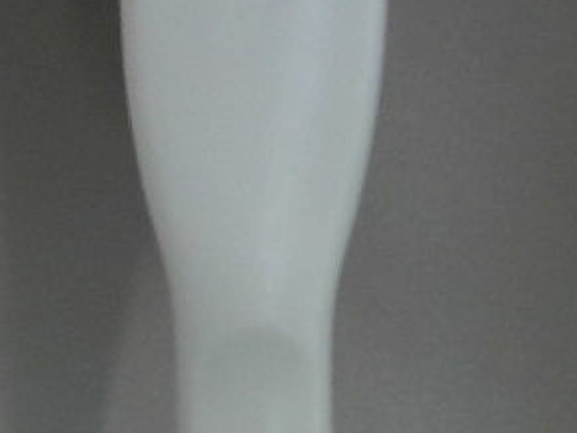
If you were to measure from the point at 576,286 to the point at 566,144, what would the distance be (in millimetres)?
39

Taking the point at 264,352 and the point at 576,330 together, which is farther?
the point at 576,330

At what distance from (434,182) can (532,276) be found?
38 mm

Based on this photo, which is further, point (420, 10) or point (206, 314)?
point (420, 10)

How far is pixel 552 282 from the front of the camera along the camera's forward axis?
253 millimetres

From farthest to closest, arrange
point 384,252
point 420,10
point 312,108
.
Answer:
point 384,252 > point 420,10 > point 312,108

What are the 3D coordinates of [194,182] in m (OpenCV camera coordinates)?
(-0.012, -0.005, 0.122)

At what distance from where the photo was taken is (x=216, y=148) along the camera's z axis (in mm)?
121

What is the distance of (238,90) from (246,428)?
0.147 ft

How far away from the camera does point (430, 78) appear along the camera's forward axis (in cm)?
23.2

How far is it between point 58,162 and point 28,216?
1.7 centimetres

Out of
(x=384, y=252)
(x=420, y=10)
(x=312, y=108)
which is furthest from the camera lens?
(x=384, y=252)

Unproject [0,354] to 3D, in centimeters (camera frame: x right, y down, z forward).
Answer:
(-7.9, 3.8, 24.5)

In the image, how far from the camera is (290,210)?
0.123 meters

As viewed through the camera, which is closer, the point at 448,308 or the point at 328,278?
the point at 328,278

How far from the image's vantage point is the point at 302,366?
0.125m

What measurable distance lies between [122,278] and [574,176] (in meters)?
0.118

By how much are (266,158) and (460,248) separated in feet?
0.445

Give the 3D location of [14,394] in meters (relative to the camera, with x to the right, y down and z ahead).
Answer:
(-0.076, 0.050, 0.250)

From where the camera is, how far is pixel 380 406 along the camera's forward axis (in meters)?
0.261

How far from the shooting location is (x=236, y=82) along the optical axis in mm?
120

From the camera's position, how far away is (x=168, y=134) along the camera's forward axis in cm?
12.3

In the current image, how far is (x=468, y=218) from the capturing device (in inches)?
9.64
